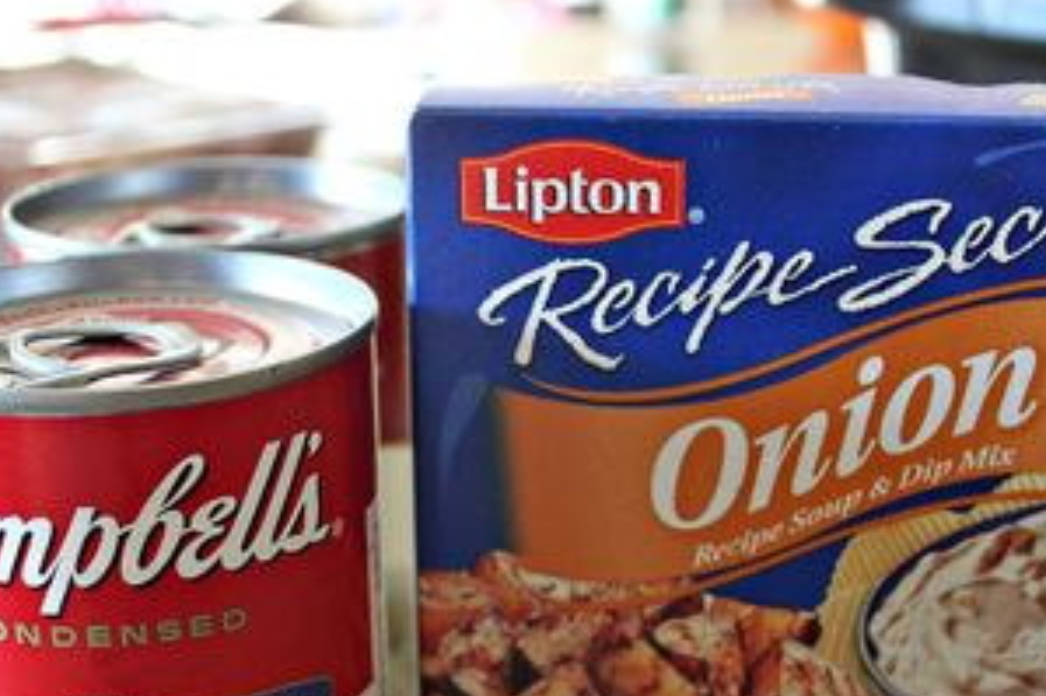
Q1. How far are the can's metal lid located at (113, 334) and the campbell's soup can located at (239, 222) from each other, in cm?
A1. 6.4

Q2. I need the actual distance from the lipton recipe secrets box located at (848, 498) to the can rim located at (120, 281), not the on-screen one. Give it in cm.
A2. 10.5

